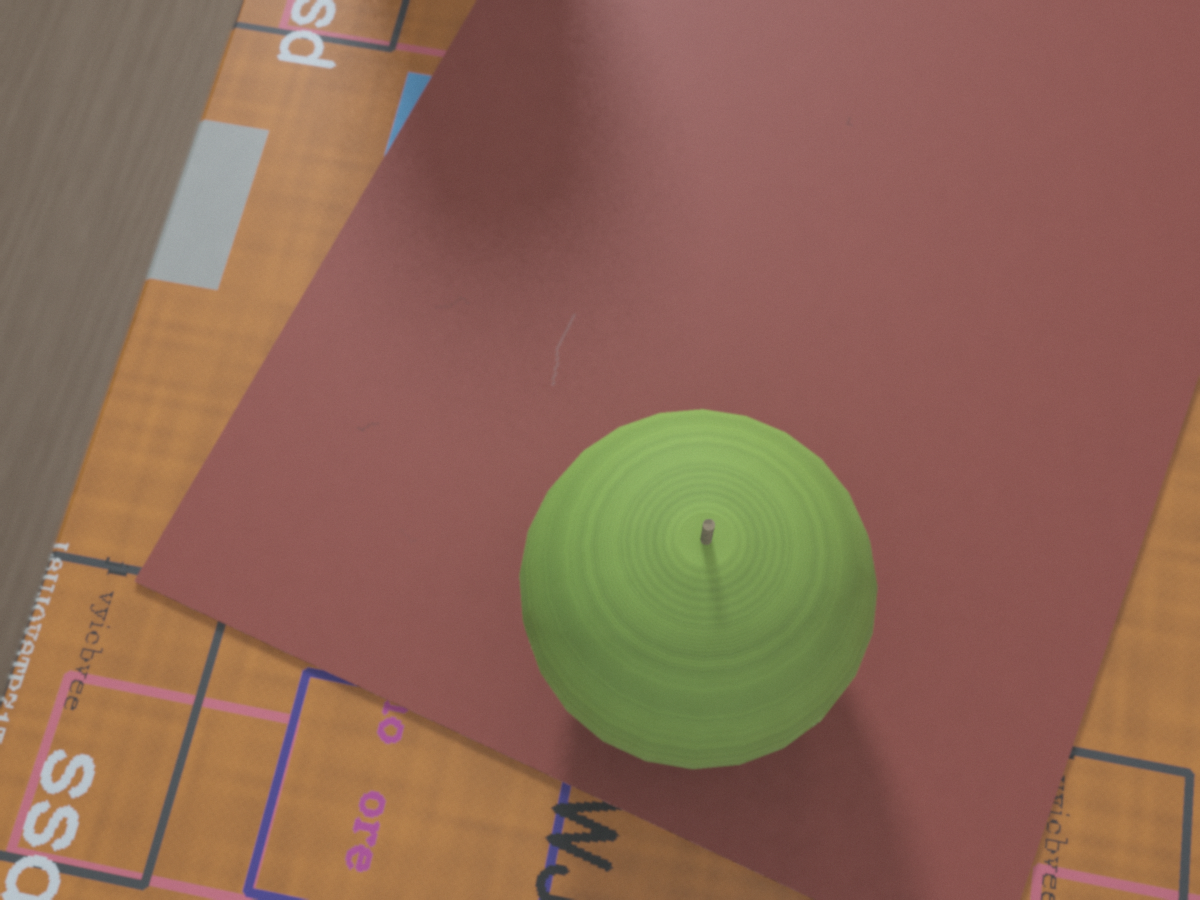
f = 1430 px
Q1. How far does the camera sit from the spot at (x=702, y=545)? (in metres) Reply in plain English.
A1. Somewhere near 0.297 m.

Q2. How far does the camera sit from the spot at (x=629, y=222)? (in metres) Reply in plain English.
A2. Somewhere near 0.410 m.

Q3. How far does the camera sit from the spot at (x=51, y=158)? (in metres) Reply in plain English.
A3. Somewhere near 1.512 m.

